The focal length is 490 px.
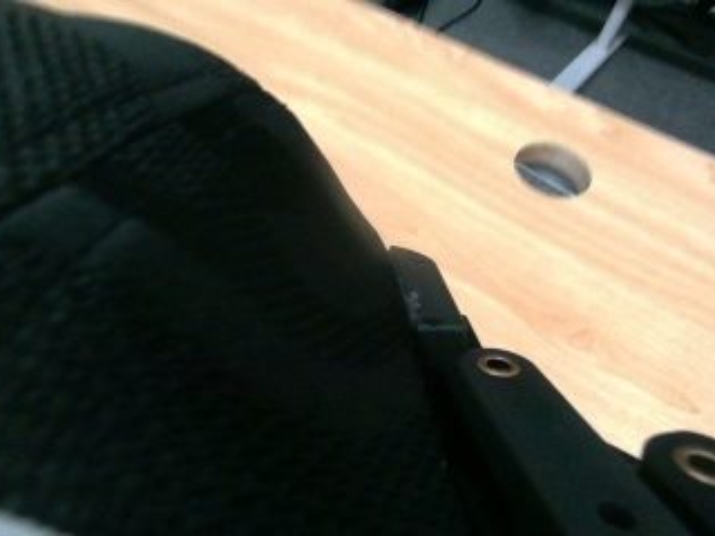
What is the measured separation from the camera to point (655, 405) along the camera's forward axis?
23.9cm

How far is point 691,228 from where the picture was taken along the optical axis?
0.305 metres

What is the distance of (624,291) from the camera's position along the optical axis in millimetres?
274

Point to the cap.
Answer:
(90, 313)

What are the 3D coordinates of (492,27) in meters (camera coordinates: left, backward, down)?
(-0.428, -1.559, -0.765)

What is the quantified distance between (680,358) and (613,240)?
7.6 centimetres

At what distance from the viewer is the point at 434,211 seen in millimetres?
297

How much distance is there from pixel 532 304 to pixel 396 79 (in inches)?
7.99

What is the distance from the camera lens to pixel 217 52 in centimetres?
37.3

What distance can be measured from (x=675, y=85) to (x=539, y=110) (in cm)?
140.9

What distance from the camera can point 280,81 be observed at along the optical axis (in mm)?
357

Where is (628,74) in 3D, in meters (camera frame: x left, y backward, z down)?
(-0.800, -1.462, -0.572)

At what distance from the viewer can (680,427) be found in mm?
234

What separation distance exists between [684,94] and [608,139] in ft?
4.538

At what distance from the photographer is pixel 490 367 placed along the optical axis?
0.077m

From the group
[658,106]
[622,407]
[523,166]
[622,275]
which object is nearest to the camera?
[622,407]

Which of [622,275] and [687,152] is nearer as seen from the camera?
[622,275]

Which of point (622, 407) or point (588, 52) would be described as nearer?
point (622, 407)
